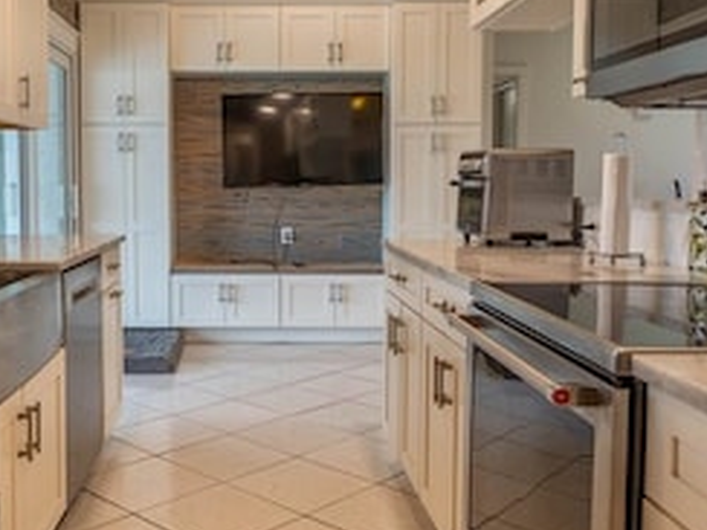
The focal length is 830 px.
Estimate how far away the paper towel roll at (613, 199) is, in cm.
237.1
